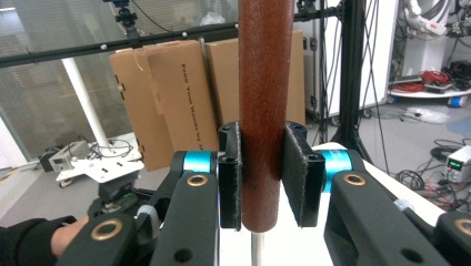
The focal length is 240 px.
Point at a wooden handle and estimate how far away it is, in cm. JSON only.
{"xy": [266, 16], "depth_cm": 7.8}
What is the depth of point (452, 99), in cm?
233.5
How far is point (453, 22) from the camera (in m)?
2.267
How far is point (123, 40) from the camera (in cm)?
105.3
